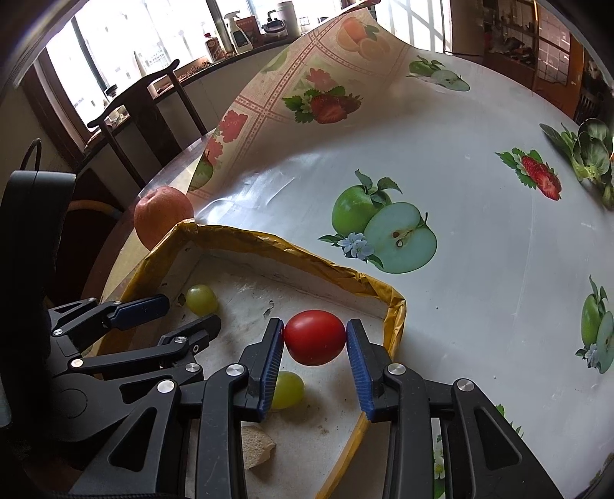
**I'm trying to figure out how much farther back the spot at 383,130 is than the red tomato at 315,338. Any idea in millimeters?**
Depth difference is 101 mm.

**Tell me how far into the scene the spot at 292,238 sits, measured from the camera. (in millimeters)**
That's 199 mm.

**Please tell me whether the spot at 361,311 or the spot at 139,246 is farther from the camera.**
The spot at 139,246 is further away.

